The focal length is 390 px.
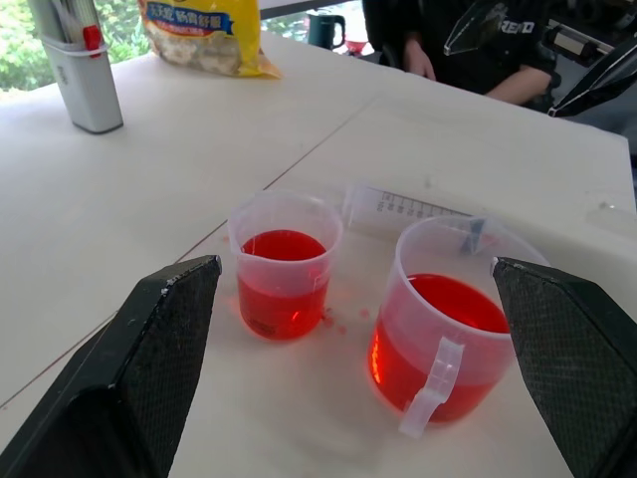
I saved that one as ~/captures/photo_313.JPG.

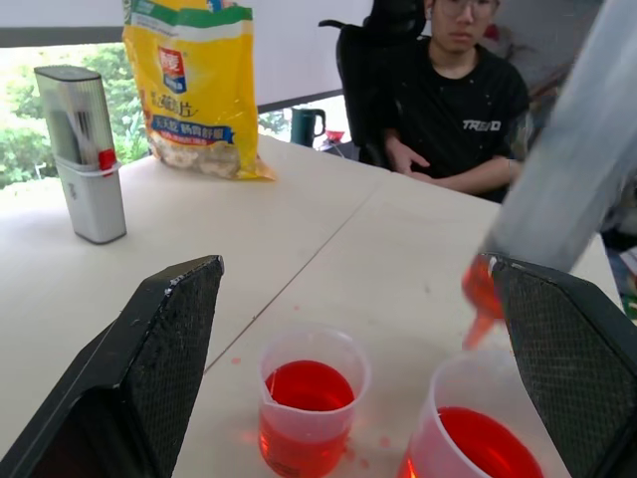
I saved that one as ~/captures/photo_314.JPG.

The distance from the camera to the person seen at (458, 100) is 103.1 cm.
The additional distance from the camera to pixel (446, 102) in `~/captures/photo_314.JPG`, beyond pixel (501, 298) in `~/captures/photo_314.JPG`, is 94.1 cm.
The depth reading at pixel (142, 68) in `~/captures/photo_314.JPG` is 59.0 cm.
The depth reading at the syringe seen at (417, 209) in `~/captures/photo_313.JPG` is 36.5 cm.
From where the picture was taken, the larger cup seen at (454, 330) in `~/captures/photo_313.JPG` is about 18.9 cm away.
